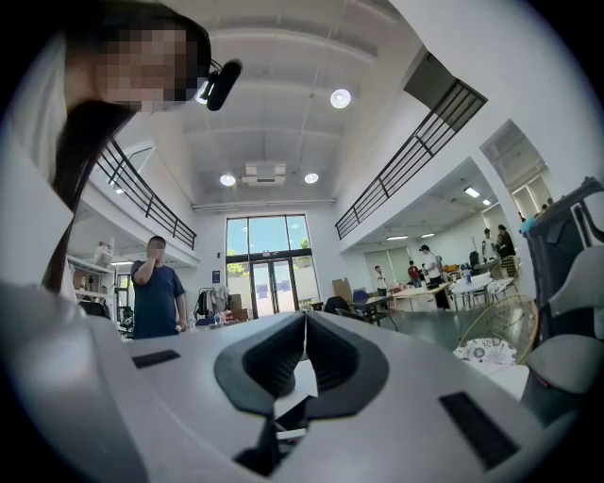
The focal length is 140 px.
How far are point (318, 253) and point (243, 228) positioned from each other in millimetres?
3263

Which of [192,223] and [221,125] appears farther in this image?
[192,223]

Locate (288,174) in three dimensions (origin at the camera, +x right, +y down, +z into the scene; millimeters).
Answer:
(-744, -2930, 5751)

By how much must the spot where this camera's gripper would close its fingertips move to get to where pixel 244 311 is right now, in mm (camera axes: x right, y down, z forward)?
(-1952, 2203, 4013)

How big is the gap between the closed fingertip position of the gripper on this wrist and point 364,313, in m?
3.134

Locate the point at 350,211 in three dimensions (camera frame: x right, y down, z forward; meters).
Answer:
(1.739, -1.170, 5.294)

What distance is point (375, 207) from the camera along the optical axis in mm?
4061

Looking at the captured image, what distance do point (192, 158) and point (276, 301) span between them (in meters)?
6.254

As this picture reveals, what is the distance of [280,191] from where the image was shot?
615.2 cm

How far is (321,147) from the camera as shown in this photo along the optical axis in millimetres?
4806

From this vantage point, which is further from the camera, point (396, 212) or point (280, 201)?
point (280, 201)

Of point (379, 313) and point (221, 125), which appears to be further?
point (221, 125)

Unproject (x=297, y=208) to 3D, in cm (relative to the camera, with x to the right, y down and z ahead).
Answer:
(-35.0, -147.4, 622.4)

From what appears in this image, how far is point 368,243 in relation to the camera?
622.5cm

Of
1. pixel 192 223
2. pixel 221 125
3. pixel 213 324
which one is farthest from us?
pixel 192 223

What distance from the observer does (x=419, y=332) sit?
1.843 meters

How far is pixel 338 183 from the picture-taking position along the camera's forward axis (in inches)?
230.78

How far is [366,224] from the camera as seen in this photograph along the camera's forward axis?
4.300 metres

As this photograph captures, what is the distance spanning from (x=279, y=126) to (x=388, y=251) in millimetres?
7092

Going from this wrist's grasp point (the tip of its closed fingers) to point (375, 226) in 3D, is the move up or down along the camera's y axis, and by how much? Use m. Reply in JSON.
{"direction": "up", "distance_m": 0.499}

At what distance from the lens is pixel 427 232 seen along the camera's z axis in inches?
209.19

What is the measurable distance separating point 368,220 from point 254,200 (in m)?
4.541

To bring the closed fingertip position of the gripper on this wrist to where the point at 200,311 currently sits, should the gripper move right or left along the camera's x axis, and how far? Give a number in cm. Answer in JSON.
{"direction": "left", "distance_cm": 332.8}

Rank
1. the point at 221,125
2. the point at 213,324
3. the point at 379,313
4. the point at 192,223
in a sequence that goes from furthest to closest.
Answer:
the point at 192,223, the point at 221,125, the point at 379,313, the point at 213,324

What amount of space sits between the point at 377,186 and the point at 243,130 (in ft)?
15.078

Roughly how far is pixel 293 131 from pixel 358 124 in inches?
86.47

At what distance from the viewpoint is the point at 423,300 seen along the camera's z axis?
383.1 centimetres
